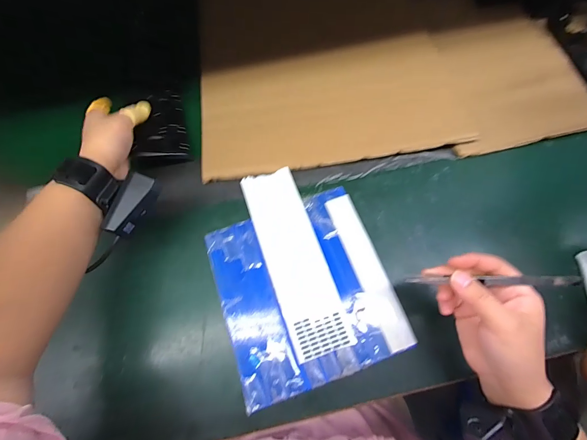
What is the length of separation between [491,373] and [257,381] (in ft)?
0.721

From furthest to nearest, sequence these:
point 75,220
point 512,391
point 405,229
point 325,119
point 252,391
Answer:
1. point 325,119
2. point 405,229
3. point 252,391
4. point 75,220
5. point 512,391

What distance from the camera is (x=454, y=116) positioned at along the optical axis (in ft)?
1.378

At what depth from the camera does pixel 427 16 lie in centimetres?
51.3

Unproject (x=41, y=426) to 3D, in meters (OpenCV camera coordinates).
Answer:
(-0.182, 0.150, 0.216)

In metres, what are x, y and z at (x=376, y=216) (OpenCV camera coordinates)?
(0.107, -0.005, 0.384)

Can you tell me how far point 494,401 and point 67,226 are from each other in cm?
40.7

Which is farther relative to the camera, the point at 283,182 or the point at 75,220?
the point at 283,182

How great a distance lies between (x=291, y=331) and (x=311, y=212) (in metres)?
0.143

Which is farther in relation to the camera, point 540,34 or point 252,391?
point 540,34

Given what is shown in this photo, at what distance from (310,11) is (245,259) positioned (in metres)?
0.459

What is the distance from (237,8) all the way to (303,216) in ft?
1.271

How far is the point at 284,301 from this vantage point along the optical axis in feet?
1.115

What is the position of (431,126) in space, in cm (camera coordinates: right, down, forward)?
(19.2, -13.1, 41.5)

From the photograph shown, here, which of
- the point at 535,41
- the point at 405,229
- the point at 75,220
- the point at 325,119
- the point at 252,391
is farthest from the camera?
the point at 535,41

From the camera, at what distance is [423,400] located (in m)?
0.474

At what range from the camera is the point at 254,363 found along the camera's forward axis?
321 millimetres

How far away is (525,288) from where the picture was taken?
0.255 m

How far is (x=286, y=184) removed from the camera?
39.4 cm

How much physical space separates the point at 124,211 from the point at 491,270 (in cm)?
35.6

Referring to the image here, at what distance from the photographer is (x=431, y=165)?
41.2cm

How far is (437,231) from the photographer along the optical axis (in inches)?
14.84
